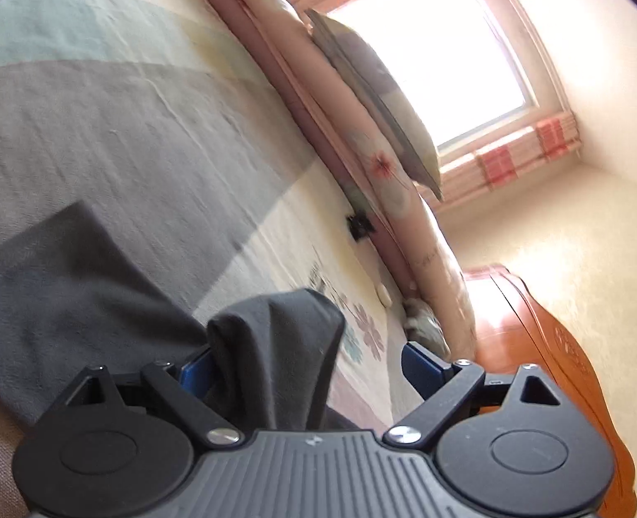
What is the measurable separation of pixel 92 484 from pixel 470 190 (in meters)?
2.73

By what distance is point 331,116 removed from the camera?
78.5cm

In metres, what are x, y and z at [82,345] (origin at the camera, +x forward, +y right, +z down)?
(0.108, -0.108, 0.039)

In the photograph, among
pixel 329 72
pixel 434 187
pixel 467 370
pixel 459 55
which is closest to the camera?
pixel 467 370

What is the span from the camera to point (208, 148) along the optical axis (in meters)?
0.30

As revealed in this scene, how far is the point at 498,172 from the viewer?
2.23 m

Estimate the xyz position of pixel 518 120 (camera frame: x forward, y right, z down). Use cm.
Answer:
(211.7, 177.2, -124.6)

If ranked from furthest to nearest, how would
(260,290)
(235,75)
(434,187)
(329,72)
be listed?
1. (434,187)
2. (329,72)
3. (235,75)
4. (260,290)

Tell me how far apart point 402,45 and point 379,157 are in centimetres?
202.5

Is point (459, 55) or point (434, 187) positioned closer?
point (434, 187)

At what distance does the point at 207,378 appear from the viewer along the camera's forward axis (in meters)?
0.11

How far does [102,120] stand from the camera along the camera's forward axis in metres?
0.17

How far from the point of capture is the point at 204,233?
234 millimetres

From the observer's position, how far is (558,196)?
6.512 ft

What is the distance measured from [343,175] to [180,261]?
0.72 meters

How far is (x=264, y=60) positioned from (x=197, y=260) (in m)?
0.77

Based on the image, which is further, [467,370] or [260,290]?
[260,290]

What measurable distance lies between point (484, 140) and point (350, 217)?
220.4cm

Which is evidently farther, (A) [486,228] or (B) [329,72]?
(A) [486,228]

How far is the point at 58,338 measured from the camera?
9.6 centimetres

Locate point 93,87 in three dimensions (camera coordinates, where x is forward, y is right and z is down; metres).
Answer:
(0.171, -0.180, -0.142)

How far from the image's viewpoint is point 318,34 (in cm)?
72.2

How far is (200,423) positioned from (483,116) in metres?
2.95
